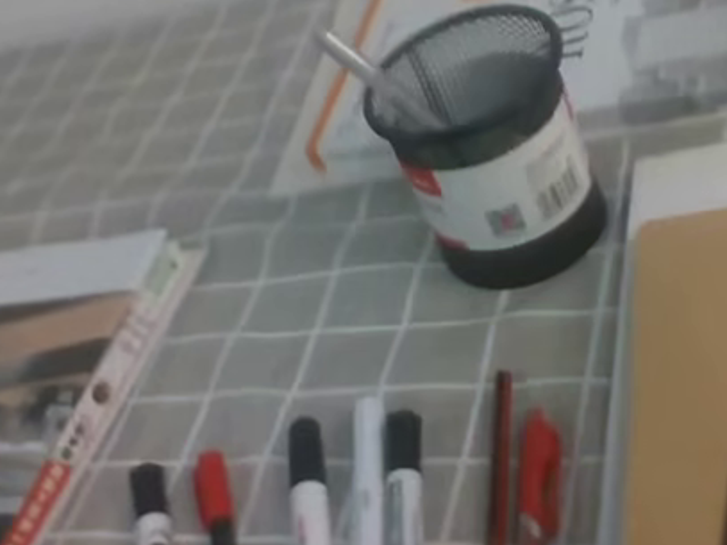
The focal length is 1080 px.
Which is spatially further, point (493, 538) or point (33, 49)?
point (33, 49)

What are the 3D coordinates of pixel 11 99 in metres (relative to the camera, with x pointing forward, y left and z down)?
(0.847, 0.267, -0.131)

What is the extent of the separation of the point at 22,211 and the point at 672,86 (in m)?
0.422

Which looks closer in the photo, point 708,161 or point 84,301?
point 708,161

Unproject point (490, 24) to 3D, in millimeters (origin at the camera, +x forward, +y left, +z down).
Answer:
(488, -56, -110)

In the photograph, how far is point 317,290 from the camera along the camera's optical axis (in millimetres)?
547

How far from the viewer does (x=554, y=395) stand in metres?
0.440

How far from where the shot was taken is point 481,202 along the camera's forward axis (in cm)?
46.0

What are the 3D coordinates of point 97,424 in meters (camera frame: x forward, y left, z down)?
(0.531, 0.130, 0.074)

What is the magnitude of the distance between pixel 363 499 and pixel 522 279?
0.126 metres

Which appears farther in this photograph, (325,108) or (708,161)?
(325,108)

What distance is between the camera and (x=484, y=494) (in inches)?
16.52

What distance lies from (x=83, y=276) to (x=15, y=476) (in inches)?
5.28

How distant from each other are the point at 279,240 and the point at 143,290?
0.076 metres

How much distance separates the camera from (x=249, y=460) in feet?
1.580

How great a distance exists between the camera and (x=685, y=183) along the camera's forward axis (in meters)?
0.474

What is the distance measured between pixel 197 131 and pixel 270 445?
0.935 ft

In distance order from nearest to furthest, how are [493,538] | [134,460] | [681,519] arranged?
[681,519]
[493,538]
[134,460]

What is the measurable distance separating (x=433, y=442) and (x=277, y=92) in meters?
0.321

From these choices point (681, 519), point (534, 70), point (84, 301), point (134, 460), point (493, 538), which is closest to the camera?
point (681, 519)

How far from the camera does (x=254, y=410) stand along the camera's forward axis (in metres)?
0.503

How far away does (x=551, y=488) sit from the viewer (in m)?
0.405

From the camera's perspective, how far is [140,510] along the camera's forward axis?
1.540ft
